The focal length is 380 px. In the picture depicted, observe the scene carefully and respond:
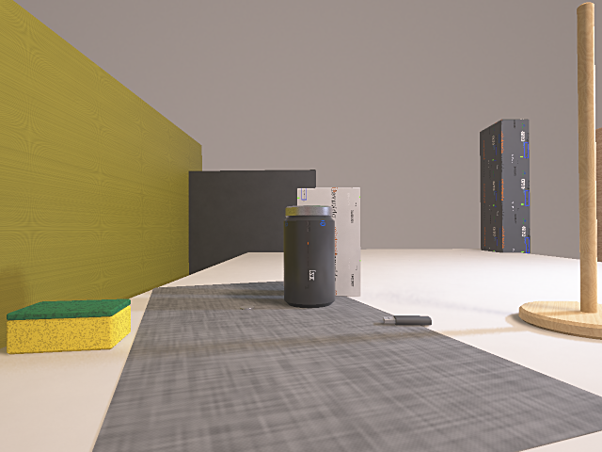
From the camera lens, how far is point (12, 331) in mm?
322

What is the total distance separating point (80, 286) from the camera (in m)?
0.904

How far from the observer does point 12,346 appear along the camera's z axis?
32.2cm

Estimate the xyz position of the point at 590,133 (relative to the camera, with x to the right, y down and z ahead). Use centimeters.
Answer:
(31.0, -9.9, 40.4)

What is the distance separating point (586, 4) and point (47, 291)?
3.269 ft

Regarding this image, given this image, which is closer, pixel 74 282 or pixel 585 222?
pixel 585 222

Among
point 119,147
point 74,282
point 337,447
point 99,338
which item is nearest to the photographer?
point 337,447

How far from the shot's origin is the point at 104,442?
0.188 meters

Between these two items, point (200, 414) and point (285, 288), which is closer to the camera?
point (200, 414)

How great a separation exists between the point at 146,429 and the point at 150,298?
41.3cm

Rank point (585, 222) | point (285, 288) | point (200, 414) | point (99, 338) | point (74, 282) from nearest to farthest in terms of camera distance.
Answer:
point (200, 414) → point (99, 338) → point (585, 222) → point (285, 288) → point (74, 282)

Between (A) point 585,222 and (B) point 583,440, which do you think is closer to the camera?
(B) point 583,440

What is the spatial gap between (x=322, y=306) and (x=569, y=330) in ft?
0.888

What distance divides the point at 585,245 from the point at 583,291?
5.0cm

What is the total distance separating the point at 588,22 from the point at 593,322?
316 millimetres

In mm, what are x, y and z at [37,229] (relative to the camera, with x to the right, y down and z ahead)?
(-533, 7, 762)

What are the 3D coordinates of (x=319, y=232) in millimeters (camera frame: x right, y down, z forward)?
(24, 8, 498)

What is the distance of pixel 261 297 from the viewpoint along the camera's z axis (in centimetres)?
58.5

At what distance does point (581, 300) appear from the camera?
410 mm

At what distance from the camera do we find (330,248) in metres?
0.509

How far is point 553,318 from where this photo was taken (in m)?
0.382

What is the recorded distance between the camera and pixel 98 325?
33.2 cm

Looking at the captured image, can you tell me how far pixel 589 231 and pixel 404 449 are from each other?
357 mm
